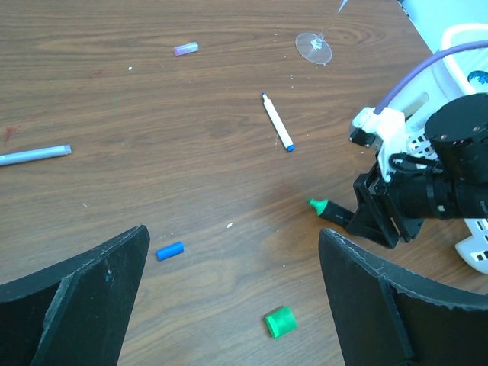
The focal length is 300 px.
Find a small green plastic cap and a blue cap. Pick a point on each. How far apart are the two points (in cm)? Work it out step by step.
Small green plastic cap: at (282, 322), depth ~ 34.6 cm
Blue cap: at (177, 248), depth ~ 34.6 cm
Offset across the image ~ 15.0 cm
Depth offset = 34.6 - 34.6 = 0.0 cm
Distance = sqrt(offset across the image**2 + depth offset**2) = sqrt(15.0**2 + 0.0**2) = 15.0 cm
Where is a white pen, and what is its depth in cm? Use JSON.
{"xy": [270, 108], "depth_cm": 47.7}
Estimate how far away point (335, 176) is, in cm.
47.3
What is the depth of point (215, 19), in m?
0.531
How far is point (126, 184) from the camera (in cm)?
36.7
